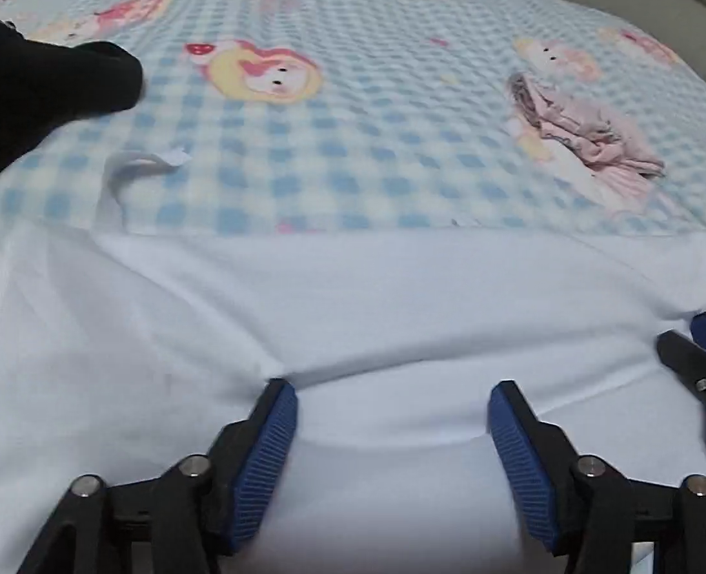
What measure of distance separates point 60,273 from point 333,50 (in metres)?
0.33

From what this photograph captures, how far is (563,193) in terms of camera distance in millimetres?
233

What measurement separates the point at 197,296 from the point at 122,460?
0.06 meters

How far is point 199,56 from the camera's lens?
26.7 centimetres

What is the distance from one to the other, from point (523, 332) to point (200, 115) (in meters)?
0.21

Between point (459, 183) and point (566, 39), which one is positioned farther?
point (566, 39)

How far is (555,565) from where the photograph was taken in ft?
0.28

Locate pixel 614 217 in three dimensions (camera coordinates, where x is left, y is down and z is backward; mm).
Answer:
(-173, -47, -220)

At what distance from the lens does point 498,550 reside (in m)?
0.09

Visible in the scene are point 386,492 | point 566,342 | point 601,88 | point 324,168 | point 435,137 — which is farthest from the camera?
point 601,88

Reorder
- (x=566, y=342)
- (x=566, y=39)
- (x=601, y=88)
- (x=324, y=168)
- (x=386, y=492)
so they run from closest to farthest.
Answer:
1. (x=386, y=492)
2. (x=566, y=342)
3. (x=324, y=168)
4. (x=601, y=88)
5. (x=566, y=39)

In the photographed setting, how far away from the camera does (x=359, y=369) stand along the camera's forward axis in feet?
0.41

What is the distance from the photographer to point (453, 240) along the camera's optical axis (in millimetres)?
167

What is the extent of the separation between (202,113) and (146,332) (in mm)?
158

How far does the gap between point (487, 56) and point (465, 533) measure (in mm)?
556

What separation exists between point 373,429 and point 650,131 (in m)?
0.51

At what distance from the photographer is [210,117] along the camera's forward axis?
21.5 centimetres

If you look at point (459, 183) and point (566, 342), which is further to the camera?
point (459, 183)

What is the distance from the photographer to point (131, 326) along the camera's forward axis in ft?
0.38

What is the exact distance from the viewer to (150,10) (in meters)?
0.40

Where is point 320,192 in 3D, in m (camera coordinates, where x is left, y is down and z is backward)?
(0.016, -0.045, -0.185)

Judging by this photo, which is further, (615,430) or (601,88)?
(601,88)

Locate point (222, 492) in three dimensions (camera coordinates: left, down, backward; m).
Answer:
(0.028, 0.042, -0.071)
